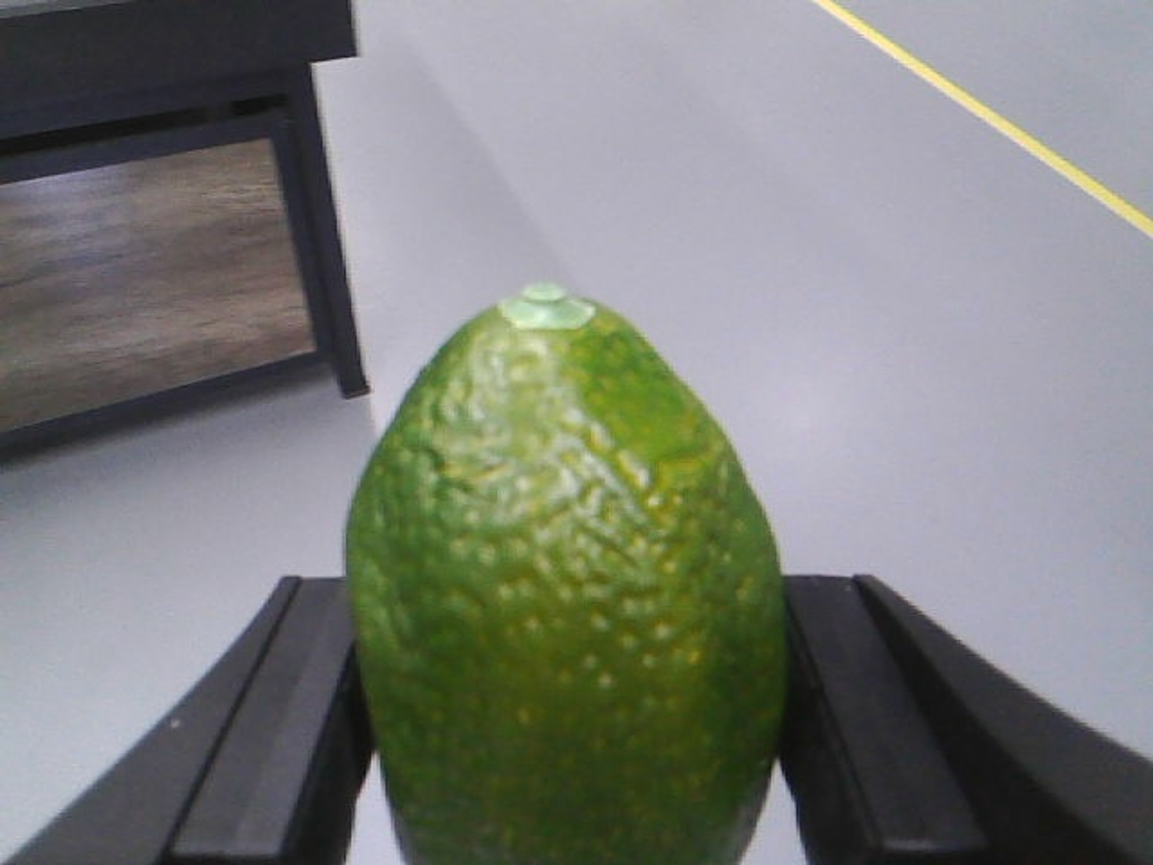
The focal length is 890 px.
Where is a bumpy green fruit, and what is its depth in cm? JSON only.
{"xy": [566, 572], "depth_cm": 10.0}
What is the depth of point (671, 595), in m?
0.103
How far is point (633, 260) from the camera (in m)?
1.860
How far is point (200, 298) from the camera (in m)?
1.280
